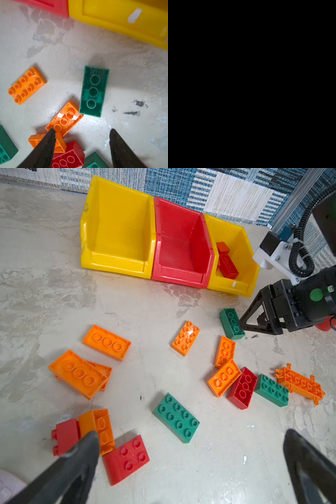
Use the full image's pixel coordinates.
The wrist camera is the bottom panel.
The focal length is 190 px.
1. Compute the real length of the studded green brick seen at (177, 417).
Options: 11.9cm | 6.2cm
6.2cm
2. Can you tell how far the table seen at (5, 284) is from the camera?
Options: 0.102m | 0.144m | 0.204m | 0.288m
0.288m
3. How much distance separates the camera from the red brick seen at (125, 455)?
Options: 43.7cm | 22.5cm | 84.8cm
22.5cm
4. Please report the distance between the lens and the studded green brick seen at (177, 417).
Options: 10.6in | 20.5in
10.6in
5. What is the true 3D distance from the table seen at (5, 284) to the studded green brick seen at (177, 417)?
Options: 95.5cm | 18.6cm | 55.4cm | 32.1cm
32.1cm
